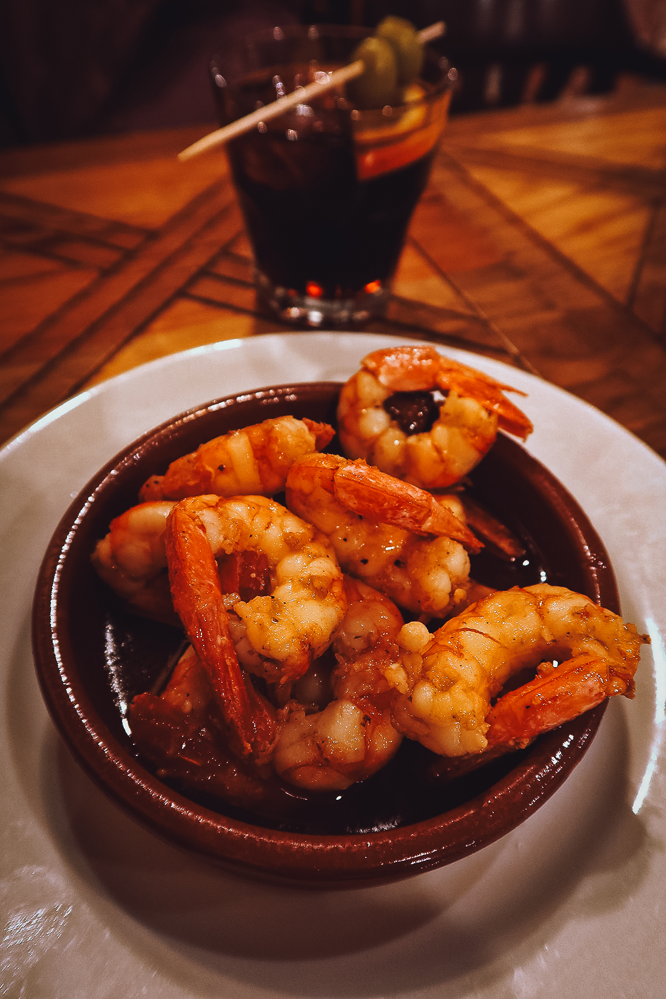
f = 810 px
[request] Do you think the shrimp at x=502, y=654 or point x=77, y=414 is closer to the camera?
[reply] The shrimp at x=502, y=654 is nearer.
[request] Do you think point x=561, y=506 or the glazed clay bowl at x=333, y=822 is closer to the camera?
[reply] The glazed clay bowl at x=333, y=822 is nearer.
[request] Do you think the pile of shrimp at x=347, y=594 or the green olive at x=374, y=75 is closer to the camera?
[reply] The pile of shrimp is nearer.
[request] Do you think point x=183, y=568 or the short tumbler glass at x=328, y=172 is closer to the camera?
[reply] Point x=183, y=568 is nearer.
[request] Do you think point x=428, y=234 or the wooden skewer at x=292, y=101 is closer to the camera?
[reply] The wooden skewer at x=292, y=101 is nearer.
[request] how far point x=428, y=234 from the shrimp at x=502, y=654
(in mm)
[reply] Best guess: 239 millimetres.
